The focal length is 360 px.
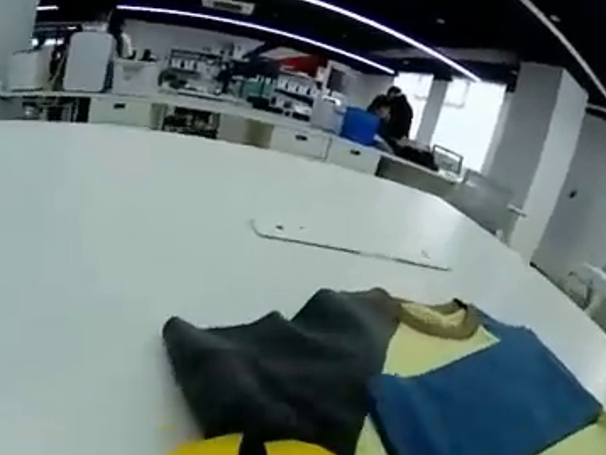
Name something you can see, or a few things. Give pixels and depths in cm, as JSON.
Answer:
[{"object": "grey sleeve", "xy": [275, 362], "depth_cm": 18.9}, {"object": "thin flat pale sheet", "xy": [351, 241], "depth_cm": 46.6}]

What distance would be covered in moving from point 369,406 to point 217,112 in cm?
224.3

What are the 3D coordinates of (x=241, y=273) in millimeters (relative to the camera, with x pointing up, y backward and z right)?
(-40, -307, -54)

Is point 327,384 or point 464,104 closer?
point 327,384

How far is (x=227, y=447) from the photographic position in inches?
3.64

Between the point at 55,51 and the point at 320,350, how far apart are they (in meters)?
2.53

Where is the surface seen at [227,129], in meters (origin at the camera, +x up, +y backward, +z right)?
(1.299, -4.479, -0.936)

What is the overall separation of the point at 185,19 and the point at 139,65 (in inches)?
188.00

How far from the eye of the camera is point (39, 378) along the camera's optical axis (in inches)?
5.41

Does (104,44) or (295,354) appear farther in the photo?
(104,44)

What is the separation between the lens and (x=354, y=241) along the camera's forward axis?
47.6 centimetres

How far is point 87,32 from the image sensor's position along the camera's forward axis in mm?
1617

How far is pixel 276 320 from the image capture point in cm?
23.3

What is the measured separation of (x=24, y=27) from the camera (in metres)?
1.82

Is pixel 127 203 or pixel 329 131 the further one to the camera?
pixel 329 131

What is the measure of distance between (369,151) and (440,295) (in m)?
2.22

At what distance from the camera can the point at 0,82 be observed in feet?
4.98

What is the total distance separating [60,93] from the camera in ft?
5.48
